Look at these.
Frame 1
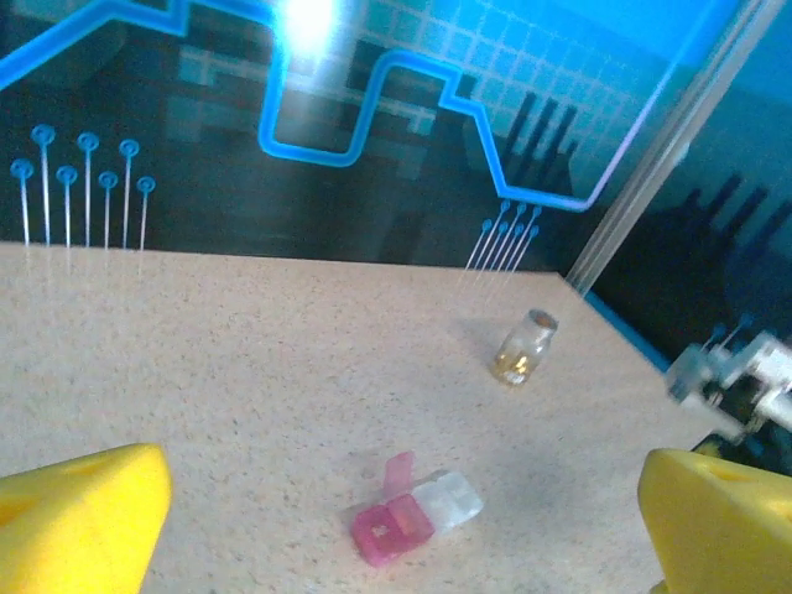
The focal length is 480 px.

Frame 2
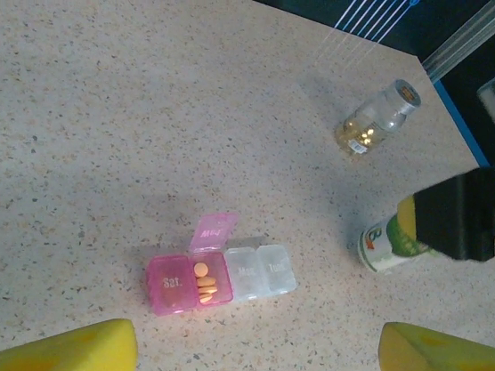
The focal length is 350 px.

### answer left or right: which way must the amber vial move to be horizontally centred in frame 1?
Left

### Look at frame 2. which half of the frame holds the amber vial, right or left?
Right

